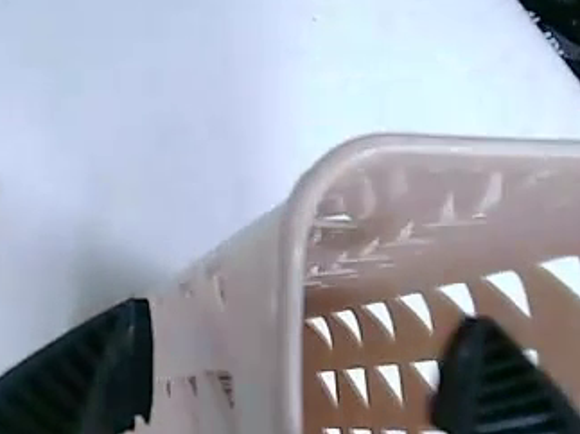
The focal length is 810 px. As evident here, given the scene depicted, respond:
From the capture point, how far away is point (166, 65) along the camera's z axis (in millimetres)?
287

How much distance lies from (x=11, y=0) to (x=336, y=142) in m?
0.127

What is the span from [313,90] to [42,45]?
3.98 inches

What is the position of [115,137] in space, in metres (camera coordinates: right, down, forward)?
(-0.060, -0.027, 0.274)

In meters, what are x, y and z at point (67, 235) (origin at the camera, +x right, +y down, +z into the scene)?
(-0.073, 0.006, 0.260)

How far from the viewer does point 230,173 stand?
11.35 inches

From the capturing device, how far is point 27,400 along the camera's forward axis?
0.102 metres

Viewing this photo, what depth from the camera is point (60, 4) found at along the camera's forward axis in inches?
10.86

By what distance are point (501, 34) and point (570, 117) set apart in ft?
0.146

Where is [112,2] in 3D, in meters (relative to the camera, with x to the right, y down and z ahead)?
(-0.063, -0.076, 0.284)

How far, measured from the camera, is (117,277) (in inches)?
10.40

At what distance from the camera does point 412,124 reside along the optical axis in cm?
31.9

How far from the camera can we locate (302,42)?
1.021 feet

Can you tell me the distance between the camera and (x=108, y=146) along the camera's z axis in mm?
272

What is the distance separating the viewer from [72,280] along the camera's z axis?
0.846 ft
